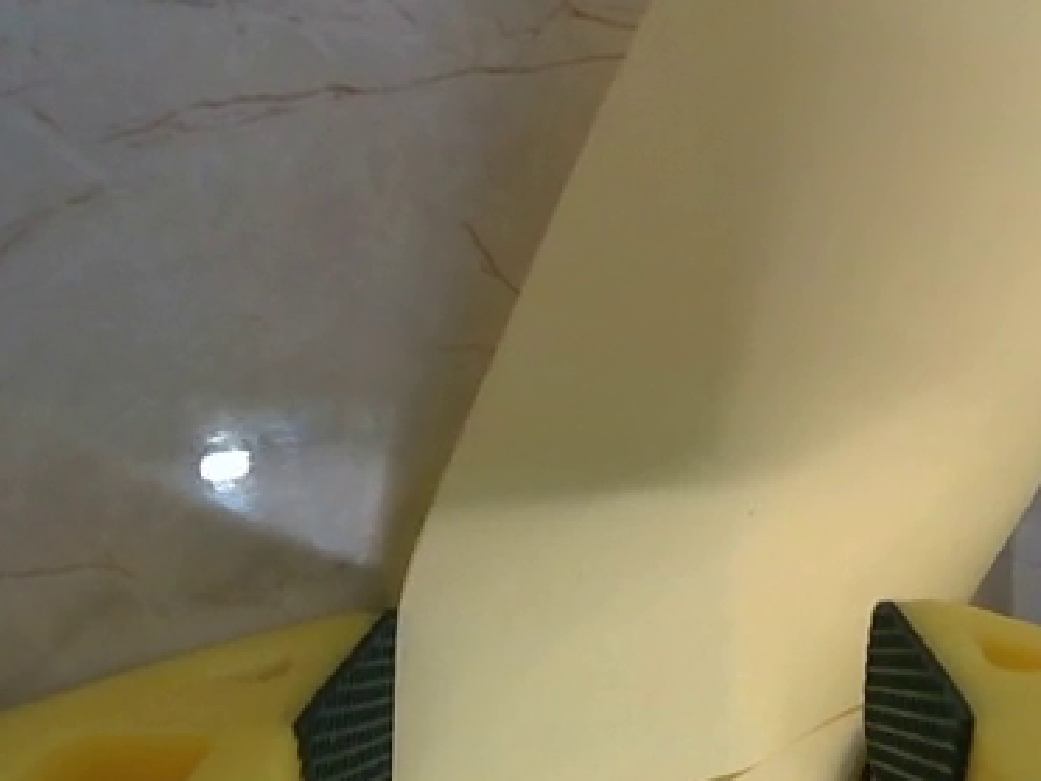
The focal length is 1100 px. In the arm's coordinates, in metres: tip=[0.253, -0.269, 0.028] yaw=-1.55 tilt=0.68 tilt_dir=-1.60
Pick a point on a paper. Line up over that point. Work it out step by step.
Paper: at (863, 354)
Spot straight below the gripper: (551, 580)
Gap right in the picture ≈ 0.039 m
Gap up in the picture ≈ 0.009 m
Picture right, in the arm's axes = (cos(yaw), sin(yaw)) = (cos(-1.55), sin(-1.55)) = (0.021, -1.000)
Picture up, in the arm's axes = (-sin(yaw), cos(yaw)) = (1.000, 0.021)
Move = gap right × picture right + gap up × picture up = 0.039 × (0.021, -1.000) + 0.009 × (1.000, 0.021) = (0.010, -0.039) m
Goal = tip + move = (0.253, -0.269) + (0.010, -0.039) = (0.263, -0.308) m
Distance to move = √(0.010² + (-0.039)²) = 0.040 m
Lined up already (within 0.02 m)? 0.040 ≥ 0.02, so no
